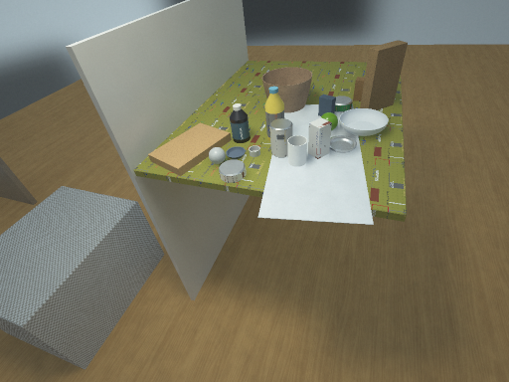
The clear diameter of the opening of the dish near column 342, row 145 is 8.7 cm.
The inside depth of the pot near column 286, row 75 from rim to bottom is 12.4 cm.
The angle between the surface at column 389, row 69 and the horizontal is 90 degrees.
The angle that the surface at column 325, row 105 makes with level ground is 90 degrees.
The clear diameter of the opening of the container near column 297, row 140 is 5.7 cm.
